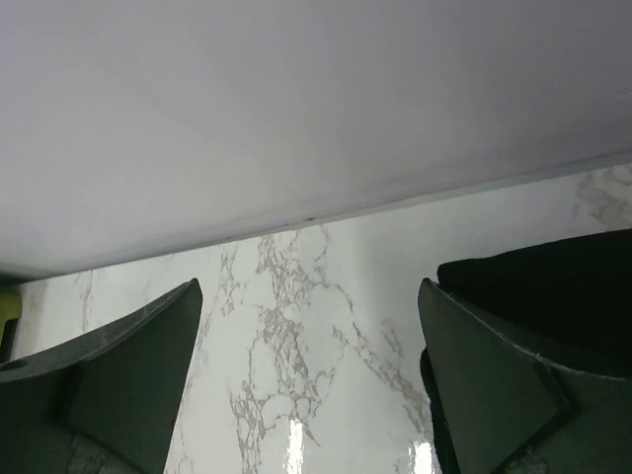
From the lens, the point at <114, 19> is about 10.3 centimetres away.
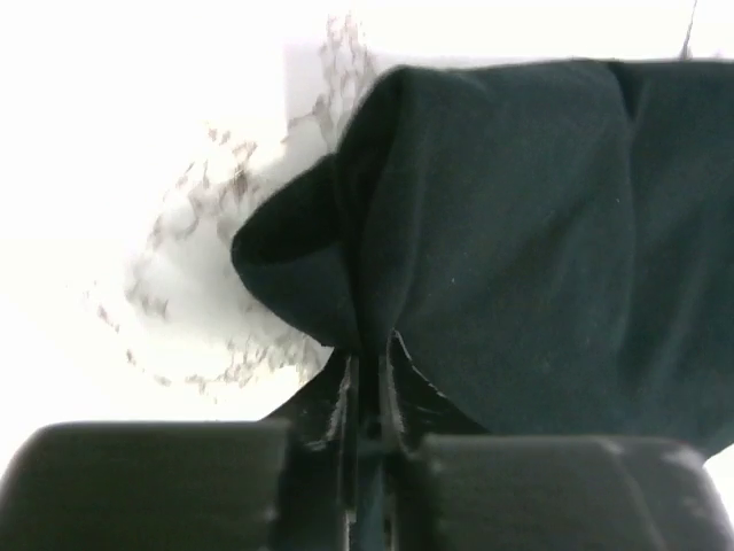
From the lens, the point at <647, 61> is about 17.5 centimetres away.
